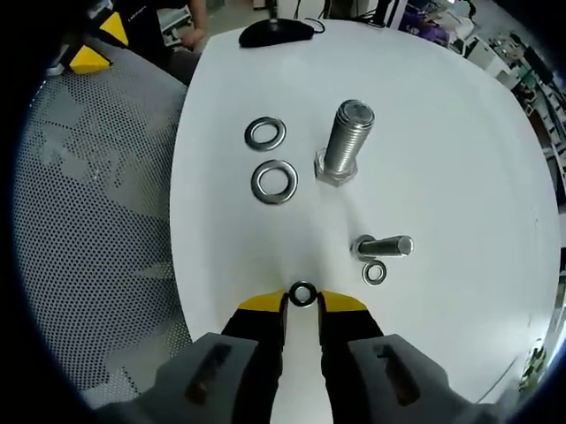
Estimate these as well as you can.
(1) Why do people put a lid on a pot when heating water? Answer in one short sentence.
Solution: A lid traps heat so the water boils faster.
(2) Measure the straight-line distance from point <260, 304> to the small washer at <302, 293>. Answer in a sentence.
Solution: The real-world distance between point <260, 304> and the small washer at <302, 293> is approximately 44 millimeters.
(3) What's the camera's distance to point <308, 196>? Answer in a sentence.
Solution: Point <308, 196> has a depth from the camera of 137 millimeters.
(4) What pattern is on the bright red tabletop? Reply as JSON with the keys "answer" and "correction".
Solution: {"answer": "none, it is plain", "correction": "The tabletop is white, not bright red."}
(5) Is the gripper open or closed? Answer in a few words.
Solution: Nearly closed, around a small ring
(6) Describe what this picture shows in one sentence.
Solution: A gripper with yellow fingertips reaches over a white table holding two metal bolts standing upright and several metal rings, with a cluttered room around it.
